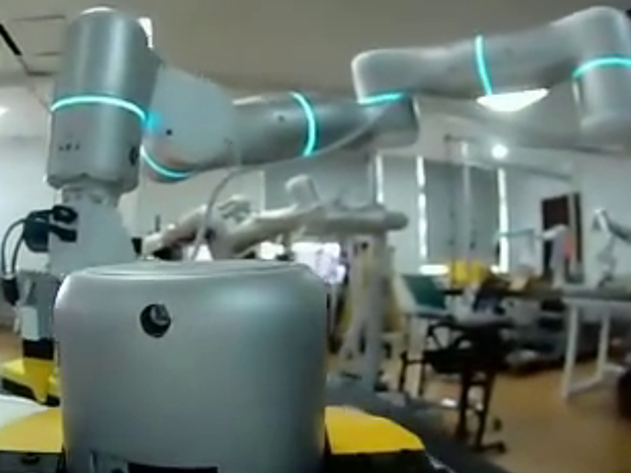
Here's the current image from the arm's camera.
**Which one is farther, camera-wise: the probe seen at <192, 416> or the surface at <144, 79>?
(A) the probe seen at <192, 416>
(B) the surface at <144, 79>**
B

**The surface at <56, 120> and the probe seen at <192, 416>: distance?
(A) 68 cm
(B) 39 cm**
B

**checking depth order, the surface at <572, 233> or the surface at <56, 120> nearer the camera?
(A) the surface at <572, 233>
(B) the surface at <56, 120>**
B

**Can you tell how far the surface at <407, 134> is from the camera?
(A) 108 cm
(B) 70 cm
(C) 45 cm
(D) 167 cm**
B

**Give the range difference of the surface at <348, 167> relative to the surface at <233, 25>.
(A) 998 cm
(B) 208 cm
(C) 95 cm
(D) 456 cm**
B

